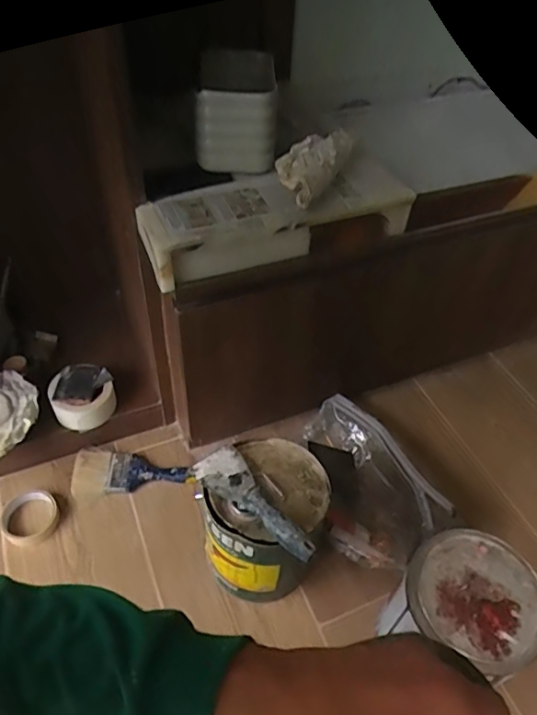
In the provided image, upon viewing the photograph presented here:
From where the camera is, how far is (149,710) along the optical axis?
0.24m

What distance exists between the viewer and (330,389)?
3.469 feet

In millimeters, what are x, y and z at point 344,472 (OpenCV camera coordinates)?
(133, 202, 939)

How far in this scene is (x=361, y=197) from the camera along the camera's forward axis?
2.417 feet

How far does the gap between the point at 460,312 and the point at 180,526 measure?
0.64m

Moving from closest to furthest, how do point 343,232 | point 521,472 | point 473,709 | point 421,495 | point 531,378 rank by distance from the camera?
point 473,709, point 343,232, point 421,495, point 521,472, point 531,378

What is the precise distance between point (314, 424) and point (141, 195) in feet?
1.69

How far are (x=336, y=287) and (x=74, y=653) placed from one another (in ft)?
2.21

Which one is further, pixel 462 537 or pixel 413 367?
pixel 413 367

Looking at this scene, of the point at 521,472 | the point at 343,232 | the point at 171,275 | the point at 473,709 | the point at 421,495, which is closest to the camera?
the point at 473,709

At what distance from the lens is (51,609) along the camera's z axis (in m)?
0.27

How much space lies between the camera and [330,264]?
796 mm

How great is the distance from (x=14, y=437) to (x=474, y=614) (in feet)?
2.28

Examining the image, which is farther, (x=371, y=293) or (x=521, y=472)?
(x=521, y=472)

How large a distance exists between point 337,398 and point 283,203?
450 millimetres

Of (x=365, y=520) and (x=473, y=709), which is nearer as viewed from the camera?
(x=473, y=709)

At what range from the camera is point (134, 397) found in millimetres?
966

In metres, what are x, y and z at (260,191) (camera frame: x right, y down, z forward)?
(-0.011, -0.229, 0.740)

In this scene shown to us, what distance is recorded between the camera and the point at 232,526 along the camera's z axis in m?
0.67

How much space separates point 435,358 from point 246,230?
0.60 meters

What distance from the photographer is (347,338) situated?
0.96 metres

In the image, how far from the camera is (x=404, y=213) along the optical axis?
2.537 feet

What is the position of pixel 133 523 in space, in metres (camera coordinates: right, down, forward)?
(-0.224, 0.276, 0.894)
